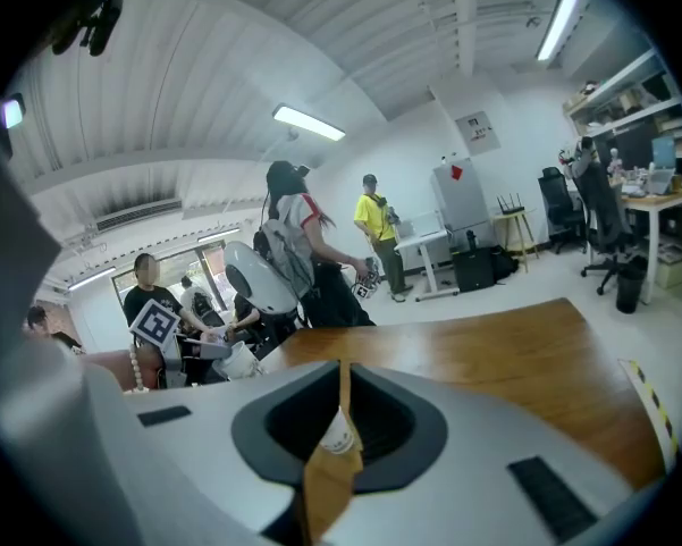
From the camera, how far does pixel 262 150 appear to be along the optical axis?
2.272m

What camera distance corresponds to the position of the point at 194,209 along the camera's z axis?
9.168 ft

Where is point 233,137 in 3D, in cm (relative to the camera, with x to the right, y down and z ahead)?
(-144.7, -180.0, 170.7)

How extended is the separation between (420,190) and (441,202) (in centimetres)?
53.8

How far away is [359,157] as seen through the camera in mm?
2808

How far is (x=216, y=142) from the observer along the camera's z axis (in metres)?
1.619

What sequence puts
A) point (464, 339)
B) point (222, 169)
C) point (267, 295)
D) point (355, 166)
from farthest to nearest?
1. point (355, 166)
2. point (222, 169)
3. point (267, 295)
4. point (464, 339)

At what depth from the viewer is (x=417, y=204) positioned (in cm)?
258.7

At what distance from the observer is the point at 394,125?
2.291 meters

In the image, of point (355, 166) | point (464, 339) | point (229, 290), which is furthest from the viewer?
point (229, 290)

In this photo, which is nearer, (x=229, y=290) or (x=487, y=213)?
(x=487, y=213)

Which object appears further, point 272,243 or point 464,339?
point 272,243

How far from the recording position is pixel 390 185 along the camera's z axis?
2.701 metres

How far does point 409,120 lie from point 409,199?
53.35 inches

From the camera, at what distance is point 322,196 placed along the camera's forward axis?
3486 mm

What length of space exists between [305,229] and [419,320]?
1522 millimetres

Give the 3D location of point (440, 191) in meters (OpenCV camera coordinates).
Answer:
(1.271, -1.047, 1.869)

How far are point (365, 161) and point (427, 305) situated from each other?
2.648 metres

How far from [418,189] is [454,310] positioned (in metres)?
1.997

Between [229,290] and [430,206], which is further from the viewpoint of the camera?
[229,290]

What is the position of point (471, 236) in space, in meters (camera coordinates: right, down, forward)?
(1.490, -0.417, 1.644)

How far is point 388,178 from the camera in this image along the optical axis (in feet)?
8.787

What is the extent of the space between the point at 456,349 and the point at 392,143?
127.05 inches
